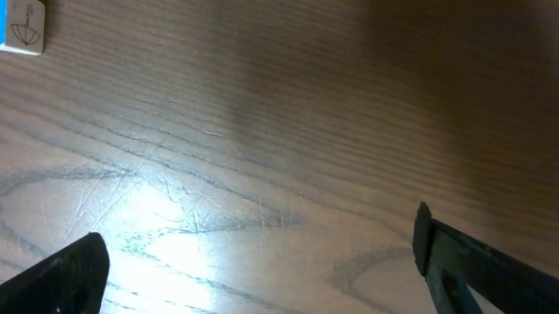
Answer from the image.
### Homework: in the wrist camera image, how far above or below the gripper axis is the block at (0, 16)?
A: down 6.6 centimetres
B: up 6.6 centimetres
B

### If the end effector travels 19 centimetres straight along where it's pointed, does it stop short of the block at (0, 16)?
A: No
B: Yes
A

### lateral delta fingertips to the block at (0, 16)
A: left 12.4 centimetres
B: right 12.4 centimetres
A

